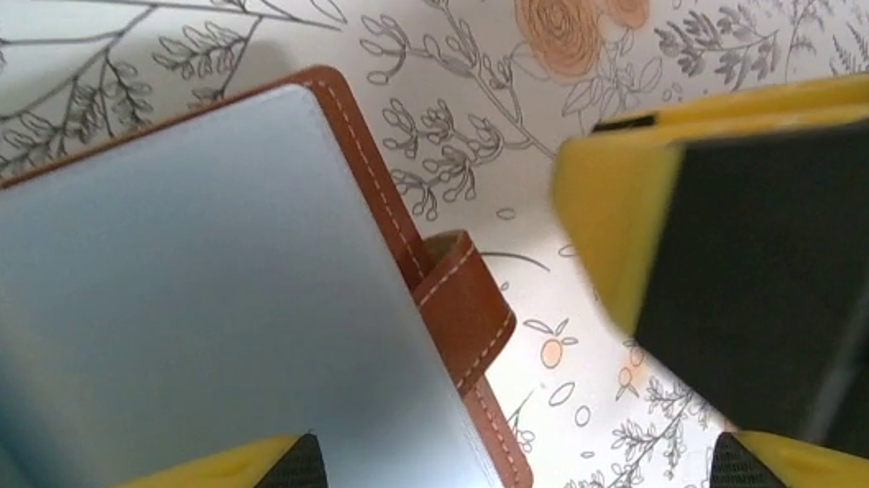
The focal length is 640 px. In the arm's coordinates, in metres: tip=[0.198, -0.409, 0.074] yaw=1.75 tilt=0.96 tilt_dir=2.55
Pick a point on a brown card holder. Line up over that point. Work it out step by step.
Brown card holder: at (465, 314)
Going straight down, the gripper lands at: (406, 444)
Error right in the picture: about 0.014 m
Error up in the picture: about 0.023 m
Picture right, in the arm's axes = (cos(yaw), sin(yaw)) = (cos(1.75), sin(1.75)) = (-0.178, 0.984)
Picture up, in the arm's axes = (-sin(yaw), cos(yaw)) = (-0.984, -0.178)
Move = error right * picture right + error up * picture up = 0.014 * (-0.178, 0.984) + 0.023 * (-0.984, -0.178) = (-0.025, 0.010) m
Goal = tip + move = (0.198, -0.409) + (-0.025, 0.010) = (0.173, -0.399) m
Distance to move = sqrt((-0.025)^2 + 0.010^2) = 0.027 m
Lined up to begin with (within 0.02 m)? 0.027 >= 0.02, so no
